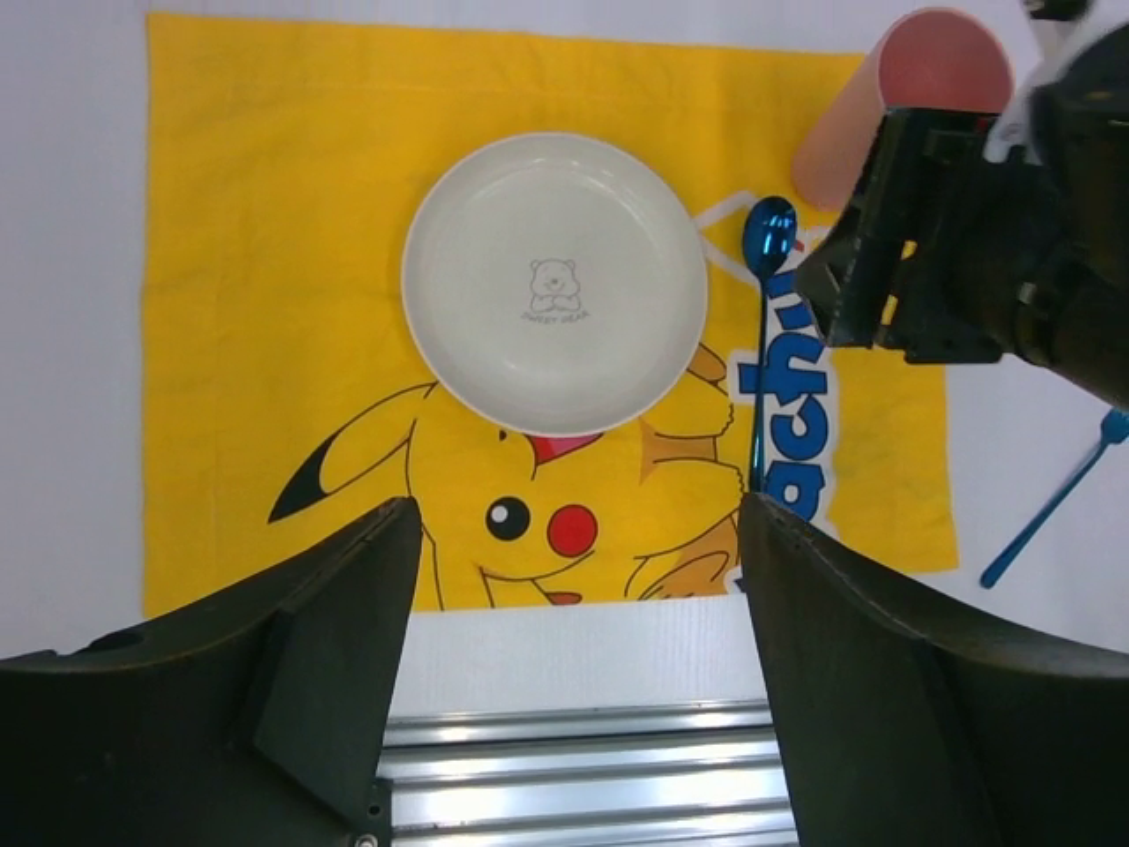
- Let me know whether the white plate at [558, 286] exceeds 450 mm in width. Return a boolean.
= false
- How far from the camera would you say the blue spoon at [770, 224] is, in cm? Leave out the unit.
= 47.0
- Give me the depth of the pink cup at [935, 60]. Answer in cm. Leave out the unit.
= 41.1
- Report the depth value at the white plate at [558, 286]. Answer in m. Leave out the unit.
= 0.465
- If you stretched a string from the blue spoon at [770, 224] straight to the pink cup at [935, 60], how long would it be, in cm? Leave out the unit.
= 13.2
